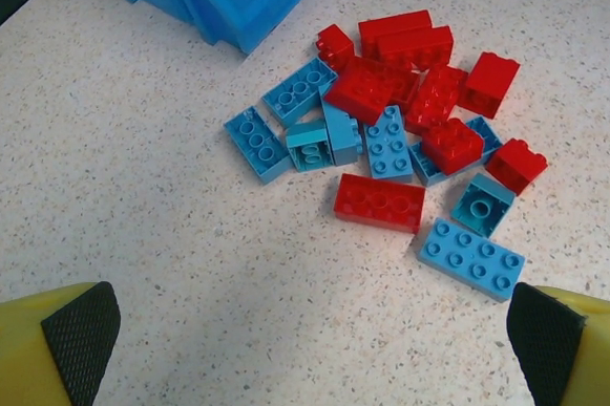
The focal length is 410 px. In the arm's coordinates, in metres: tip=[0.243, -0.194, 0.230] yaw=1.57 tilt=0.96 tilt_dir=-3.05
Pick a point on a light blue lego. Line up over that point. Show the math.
Light blue lego: at (455, 251)
Spot straight below the gripper: (357, 349)
Error right in the picture ≈ 0.071 m
Error up in the picture ≈ 0.062 m
Picture right, in the arm's axes = (cos(yaw), sin(yaw)) = (cos(1.57), sin(1.57)) = (0.001, 1.000)
Picture up, in the arm's axes = (-sin(yaw), cos(yaw)) = (-1.000, 0.001)
Move = error right × picture right + error up × picture up = 0.071 × (0.001, 1.000) + 0.062 × (-1.000, 0.001) = (-0.062, 0.071) m
Goal = tip + move = (0.243, -0.194) + (-0.062, 0.071) = (0.181, -0.123) m
Distance to move = √((-0.062)² + 0.071²) = 0.094 m
Lined up before the move (within 0.02 m)? 0.094 ≥ 0.02, so no
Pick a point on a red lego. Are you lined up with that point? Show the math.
Red lego: at (384, 204)
Spot straight below the gripper: (357, 349)
Error right in the picture ≈ 0.026 m
Error up in the picture ≈ 0.098 m
Picture right, in the arm's axes = (cos(yaw), sin(yaw)) = (cos(1.57), sin(1.57)) = (0.001, 1.000)
Picture up, in the arm's axes = (-sin(yaw), cos(yaw)) = (-1.000, 0.001)
Move = error right × picture right + error up × picture up = 0.026 × (0.001, 1.000) + 0.098 × (-1.000, 0.001) = (-0.098, 0.026) m
Goal = tip + move = (0.243, -0.194) + (-0.098, 0.026) = (0.145, -0.168) m
Distance to move = √((-0.098)² + 0.026²) = 0.101 m
Lined up (within 0.02 m)? 0.101 ≥ 0.02, so no
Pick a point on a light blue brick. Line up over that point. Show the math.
Light blue brick: at (291, 99)
Spot straight below the gripper: (357, 349)
Error right in the picture ≈ -0.049 m
Error up in the picture ≈ 0.206 m
Picture right, in the arm's axes = (cos(yaw), sin(yaw)) = (cos(1.57), sin(1.57)) = (0.001, 1.000)
Picture up, in the arm's axes = (-sin(yaw), cos(yaw)) = (-1.000, 0.001)
Move = error right × picture right + error up × picture up = -0.049 × (0.001, 1.000) + 0.206 × (-1.000, 0.001) = (-0.206, -0.049) m
Goal = tip + move = (0.243, -0.194) + (-0.206, -0.049) = (0.037, -0.243) m
Distance to move = √((-0.206)² + (-0.049)²) = 0.212 m
Lined up before the move (within 0.02 m)? 0.212 ≥ 0.02, so no
